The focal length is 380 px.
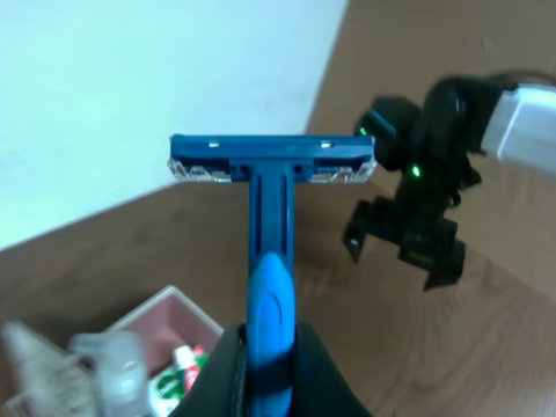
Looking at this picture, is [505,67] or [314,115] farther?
[314,115]

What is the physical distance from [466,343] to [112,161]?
64.3 cm

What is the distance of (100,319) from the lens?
48.8cm

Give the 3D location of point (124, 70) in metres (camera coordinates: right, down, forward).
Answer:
(-0.211, -0.190, 0.505)

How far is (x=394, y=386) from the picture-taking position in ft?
1.747

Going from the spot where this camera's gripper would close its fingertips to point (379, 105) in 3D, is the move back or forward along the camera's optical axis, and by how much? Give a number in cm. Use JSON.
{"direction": "forward", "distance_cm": 31.2}

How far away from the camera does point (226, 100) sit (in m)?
0.701

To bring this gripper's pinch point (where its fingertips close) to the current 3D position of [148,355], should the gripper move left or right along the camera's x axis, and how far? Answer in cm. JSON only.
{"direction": "left", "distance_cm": 15.8}

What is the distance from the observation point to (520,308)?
72.5cm

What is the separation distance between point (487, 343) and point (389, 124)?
1.514 ft

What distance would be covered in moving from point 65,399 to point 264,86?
0.647m

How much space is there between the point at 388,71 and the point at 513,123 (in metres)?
0.570

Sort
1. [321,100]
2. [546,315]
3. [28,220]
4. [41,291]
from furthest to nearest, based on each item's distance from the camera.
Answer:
1. [321,100]
2. [546,315]
3. [28,220]
4. [41,291]

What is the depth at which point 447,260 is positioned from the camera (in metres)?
0.429

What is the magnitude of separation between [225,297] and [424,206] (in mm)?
318

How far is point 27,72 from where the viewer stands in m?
0.413

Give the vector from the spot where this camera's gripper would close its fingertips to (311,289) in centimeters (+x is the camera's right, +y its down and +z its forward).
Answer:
(5.9, 9.8, 52.8)

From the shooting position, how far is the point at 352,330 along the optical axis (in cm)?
58.4

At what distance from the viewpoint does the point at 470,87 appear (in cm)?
31.2

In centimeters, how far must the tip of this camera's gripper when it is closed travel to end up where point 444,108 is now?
29.6

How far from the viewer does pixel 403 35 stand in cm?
76.7

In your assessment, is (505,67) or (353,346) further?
(505,67)

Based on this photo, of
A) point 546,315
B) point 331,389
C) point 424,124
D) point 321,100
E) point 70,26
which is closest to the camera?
point 331,389

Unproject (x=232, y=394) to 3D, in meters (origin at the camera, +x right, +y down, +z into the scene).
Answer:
(-0.008, 0.033, 0.066)

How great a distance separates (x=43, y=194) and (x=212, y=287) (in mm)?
281

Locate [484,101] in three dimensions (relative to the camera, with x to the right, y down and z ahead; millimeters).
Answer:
(164, -85, 304)
